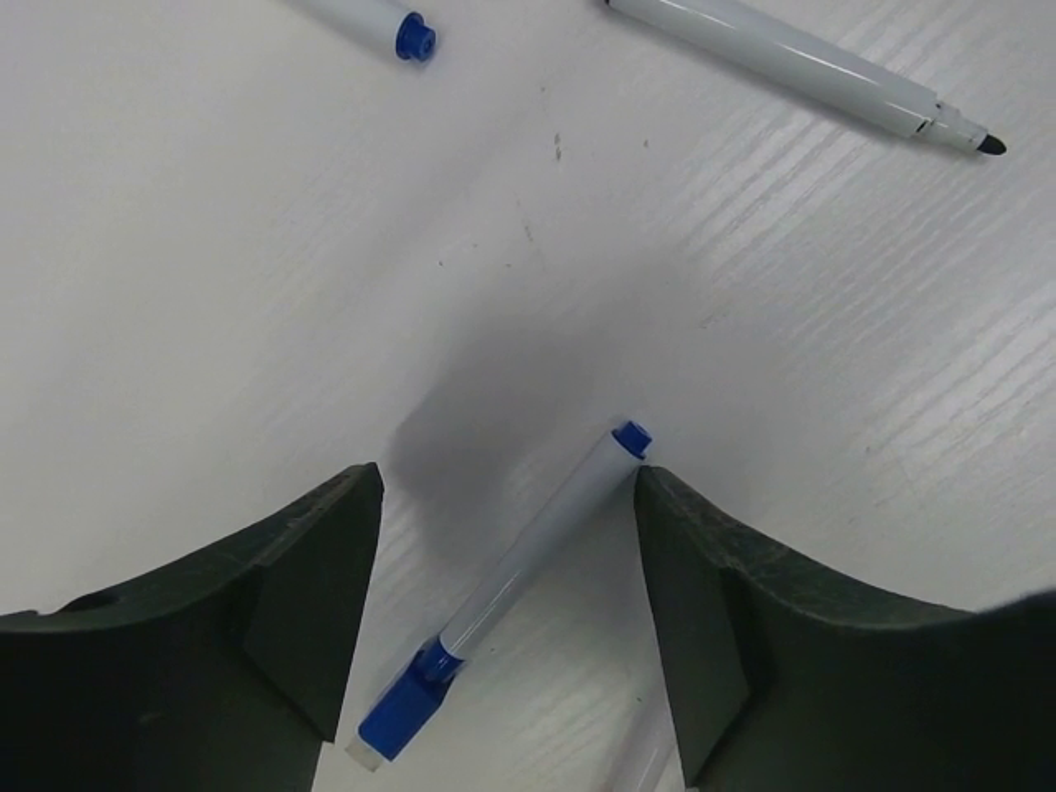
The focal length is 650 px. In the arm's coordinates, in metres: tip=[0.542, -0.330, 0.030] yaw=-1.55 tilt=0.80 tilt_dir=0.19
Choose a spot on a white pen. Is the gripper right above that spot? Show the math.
White pen: pixel (537, 553)
Spot straight below the gripper: (511, 471)
Offset right in the picture ≈ 0.006 m
Offset up in the picture ≈ -0.020 m
Picture right, in the arm's axes = (cos(yaw), sin(yaw)) = (cos(-1.55), sin(-1.55)) = (0.021, -1.000)
Picture up, in the arm's axes = (-sin(yaw), cos(yaw)) = (1.000, 0.021)
Move = offset right × picture right + offset up × picture up = 0.006 × (0.021, -1.000) + (-0.020) × (1.000, 0.021) = (-0.020, -0.006) m
New position = tip + move = (0.542, -0.330) + (-0.020, -0.006) = (0.522, -0.336) m
Length of the move = √((-0.020)² + (-0.006)²) = 0.021 m
Lined up (within 0.02 m)? 0.021 ≥ 0.02, so no
